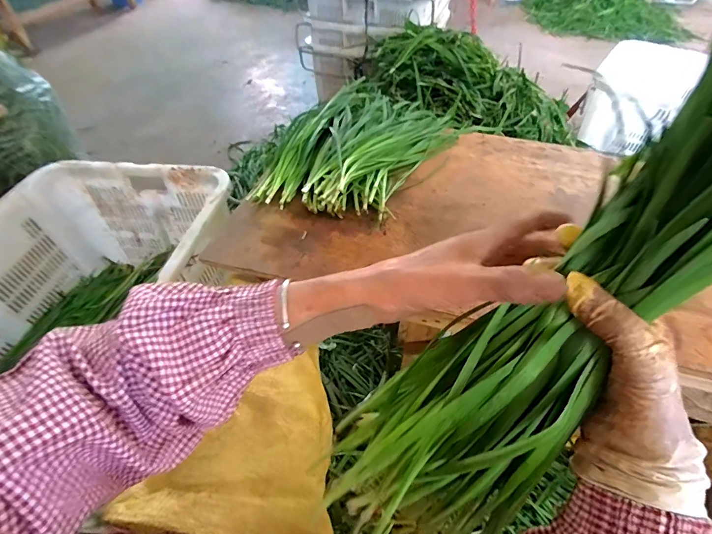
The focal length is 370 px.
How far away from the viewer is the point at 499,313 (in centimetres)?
23.5

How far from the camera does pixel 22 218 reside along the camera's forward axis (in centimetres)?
84.6

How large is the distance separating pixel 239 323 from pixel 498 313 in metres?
0.17

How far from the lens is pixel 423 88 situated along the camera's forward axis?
1.05 metres

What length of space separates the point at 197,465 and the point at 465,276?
0.33 m

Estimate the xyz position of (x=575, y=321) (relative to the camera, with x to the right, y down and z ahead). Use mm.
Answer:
(127, 32, 214)

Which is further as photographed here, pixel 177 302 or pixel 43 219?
pixel 43 219

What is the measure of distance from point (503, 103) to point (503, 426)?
1.02 meters

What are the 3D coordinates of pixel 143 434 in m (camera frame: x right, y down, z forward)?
(-0.152, 0.120, 0.264)

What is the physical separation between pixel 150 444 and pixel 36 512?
0.08m

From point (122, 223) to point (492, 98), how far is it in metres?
1.07

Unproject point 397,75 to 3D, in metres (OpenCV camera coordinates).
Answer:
(0.122, -0.566, 1.093)

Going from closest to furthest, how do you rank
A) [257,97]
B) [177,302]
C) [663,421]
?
[663,421] < [177,302] < [257,97]

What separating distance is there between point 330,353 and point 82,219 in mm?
738

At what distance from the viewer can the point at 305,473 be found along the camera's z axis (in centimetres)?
37.1

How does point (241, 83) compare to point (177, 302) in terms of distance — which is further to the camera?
point (241, 83)

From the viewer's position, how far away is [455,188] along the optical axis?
0.62 meters

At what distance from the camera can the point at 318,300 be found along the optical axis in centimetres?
23.8

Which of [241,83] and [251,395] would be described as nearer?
[251,395]

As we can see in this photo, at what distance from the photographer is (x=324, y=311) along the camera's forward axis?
0.787ft

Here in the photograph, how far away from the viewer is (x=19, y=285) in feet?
2.73

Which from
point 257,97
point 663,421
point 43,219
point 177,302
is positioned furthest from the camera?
point 257,97

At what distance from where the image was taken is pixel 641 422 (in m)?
0.20
